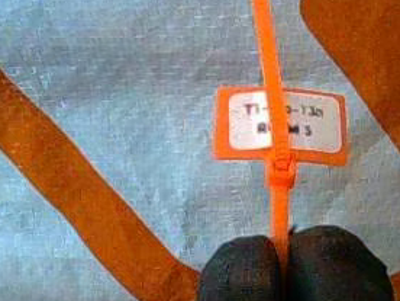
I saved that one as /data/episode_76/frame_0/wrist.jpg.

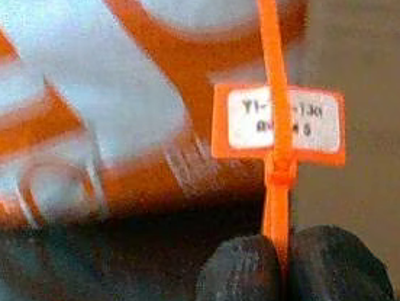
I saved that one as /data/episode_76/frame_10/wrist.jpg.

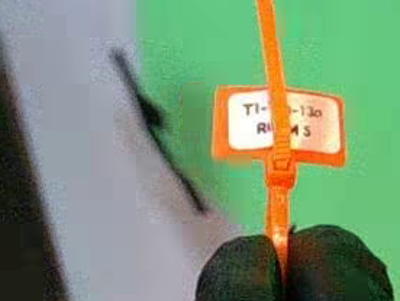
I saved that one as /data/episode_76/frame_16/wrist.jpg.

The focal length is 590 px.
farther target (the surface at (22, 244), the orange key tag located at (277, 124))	surface at (22, 244)
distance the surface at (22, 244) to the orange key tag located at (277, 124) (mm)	754
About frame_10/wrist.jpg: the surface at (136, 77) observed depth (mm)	384
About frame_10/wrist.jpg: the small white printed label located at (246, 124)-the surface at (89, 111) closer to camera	small white printed label located at (246, 124)
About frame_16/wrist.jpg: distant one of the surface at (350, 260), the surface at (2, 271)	surface at (2, 271)
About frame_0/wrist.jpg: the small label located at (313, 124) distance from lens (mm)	129
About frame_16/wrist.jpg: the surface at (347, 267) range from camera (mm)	79
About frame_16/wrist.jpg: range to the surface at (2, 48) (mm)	670
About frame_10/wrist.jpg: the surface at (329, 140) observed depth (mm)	124
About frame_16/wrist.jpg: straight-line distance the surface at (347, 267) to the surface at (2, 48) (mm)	650
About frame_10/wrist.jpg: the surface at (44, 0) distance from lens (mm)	367
